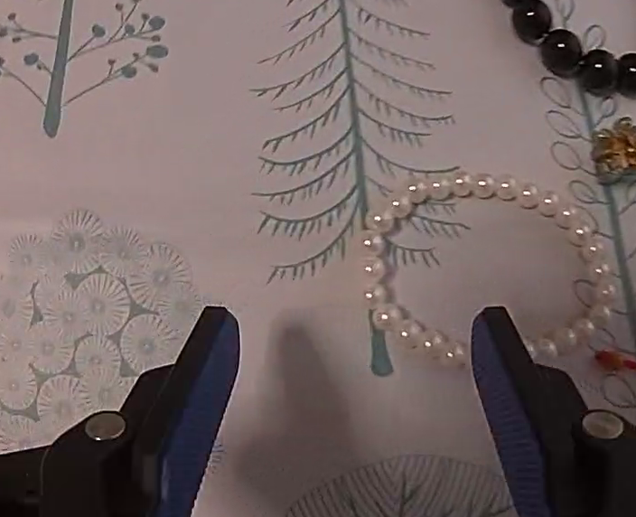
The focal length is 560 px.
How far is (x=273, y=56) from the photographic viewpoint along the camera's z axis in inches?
6.90

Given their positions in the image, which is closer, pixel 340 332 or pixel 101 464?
pixel 101 464

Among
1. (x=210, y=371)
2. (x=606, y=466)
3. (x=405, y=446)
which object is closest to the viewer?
(x=606, y=466)

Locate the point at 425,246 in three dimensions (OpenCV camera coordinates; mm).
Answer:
(32, -3, 166)

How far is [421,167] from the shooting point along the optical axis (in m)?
0.170

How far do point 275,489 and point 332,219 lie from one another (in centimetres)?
8.2

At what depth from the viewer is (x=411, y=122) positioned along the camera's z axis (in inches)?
6.81

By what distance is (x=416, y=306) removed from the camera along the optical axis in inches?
6.38

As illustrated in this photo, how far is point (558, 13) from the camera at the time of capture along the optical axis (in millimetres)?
186

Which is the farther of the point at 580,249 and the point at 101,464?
the point at 580,249

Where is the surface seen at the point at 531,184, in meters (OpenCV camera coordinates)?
(0.070, -0.023, 0.171)

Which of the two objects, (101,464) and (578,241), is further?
(578,241)

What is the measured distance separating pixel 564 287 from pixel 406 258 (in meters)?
0.053

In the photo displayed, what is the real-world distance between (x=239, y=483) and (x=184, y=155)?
0.099 metres

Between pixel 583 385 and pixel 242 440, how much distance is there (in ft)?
0.343

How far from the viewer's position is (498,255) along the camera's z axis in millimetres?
166

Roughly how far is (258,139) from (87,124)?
0.058m

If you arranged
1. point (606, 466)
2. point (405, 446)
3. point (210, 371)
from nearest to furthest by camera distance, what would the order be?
point (606, 466), point (210, 371), point (405, 446)

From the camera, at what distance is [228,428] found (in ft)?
0.501

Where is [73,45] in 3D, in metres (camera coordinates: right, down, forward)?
(-0.088, -0.071, 0.173)

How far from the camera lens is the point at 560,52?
170mm

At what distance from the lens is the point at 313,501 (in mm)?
150

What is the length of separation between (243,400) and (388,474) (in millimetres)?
46
